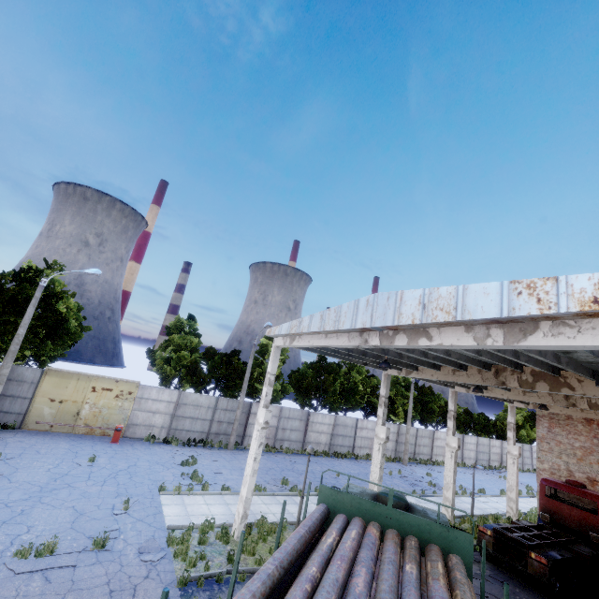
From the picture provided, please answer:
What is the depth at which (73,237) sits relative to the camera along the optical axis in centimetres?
7700

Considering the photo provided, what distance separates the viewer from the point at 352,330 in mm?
8859

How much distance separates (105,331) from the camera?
7850 centimetres

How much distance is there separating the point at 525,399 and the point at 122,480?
2099cm

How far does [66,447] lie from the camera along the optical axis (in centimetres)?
1738

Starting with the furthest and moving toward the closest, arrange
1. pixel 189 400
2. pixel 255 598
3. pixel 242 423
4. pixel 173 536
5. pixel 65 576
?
pixel 242 423, pixel 189 400, pixel 173 536, pixel 65 576, pixel 255 598

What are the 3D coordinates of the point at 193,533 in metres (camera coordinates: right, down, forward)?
(-4.04, 8.92, 11.40)

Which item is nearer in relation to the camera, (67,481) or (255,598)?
(255,598)

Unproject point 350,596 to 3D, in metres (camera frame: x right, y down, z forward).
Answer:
(0.71, 4.14, 4.17)

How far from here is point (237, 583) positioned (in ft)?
30.4

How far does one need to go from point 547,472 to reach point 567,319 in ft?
75.3

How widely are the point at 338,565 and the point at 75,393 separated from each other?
22412 mm

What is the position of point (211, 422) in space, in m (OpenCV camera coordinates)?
(-7.09, 9.98, 24.28)

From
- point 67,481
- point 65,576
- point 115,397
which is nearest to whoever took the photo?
point 65,576

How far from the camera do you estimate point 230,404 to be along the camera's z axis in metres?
25.2

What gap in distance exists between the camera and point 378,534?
6082mm

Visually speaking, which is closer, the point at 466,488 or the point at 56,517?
the point at 56,517

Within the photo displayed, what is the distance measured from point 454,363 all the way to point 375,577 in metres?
9.25

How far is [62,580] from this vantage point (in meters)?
8.03

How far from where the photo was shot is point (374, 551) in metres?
5.43

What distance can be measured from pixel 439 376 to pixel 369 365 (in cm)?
352

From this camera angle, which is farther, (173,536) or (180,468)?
(180,468)

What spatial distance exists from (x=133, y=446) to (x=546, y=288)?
23500 mm
